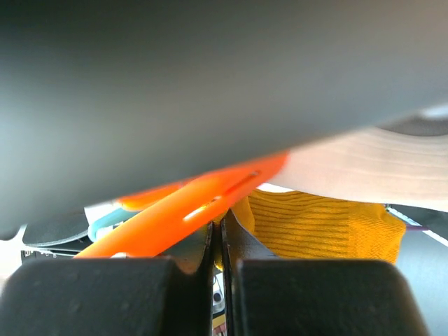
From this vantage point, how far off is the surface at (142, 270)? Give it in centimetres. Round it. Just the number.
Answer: 4
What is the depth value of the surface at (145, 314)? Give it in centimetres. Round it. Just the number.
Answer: 3
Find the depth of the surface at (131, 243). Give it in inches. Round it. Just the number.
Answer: 3
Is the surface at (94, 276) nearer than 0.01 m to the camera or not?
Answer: Nope.
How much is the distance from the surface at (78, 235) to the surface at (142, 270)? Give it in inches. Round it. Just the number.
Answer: 7
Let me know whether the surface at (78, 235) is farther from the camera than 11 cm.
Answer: Yep.
